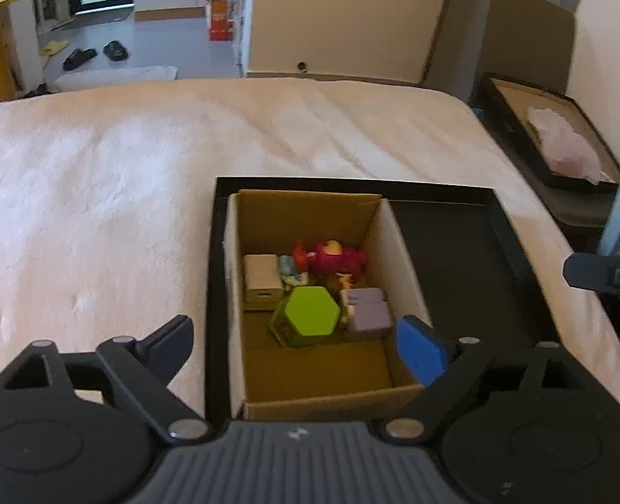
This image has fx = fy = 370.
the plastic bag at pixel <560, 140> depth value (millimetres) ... 661
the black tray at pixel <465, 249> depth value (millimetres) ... 479
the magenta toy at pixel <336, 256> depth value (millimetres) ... 385
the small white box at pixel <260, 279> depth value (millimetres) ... 365
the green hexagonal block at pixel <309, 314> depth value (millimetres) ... 323
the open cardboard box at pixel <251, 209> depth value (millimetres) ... 356
